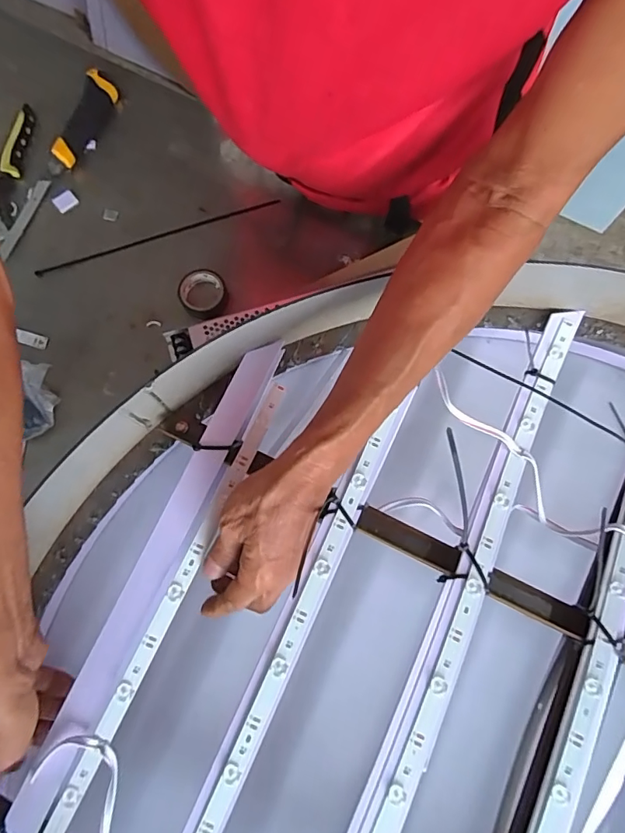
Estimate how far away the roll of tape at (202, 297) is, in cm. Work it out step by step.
Edge pixels: (203, 269), (203, 319)
Actual span parallel to the image plane ≈ 5.8 cm
Span in the image = 319 − 269 = 50 px
Focal length ≈ 480 px
Depth = focal length × actual span / span in the image = 480 × 5.8 / 50 = 55.7 cm
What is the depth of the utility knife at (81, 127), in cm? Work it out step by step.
Edge pixels: (101, 71), (52, 174)
Actual span parallel to the image plane ≈ 14.2 cm
Span in the image = √((101 − 52)² + (174 − 71)²) = 114 px
Depth = focal length × actual span / span in the image = 480 × 14.2 / 114 = 59.8 cm
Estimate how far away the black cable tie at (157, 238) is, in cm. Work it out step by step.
Edge pixels: (34, 275), (280, 200)
Actual span parallel to the image plane ≈ 30.7 cm
Span in the image = √((280 − 34)² + (275 − 200)²) = 257 px
Depth = focal length × actual span / span in the image = 480 × 30.7 / 257 = 57.3 cm
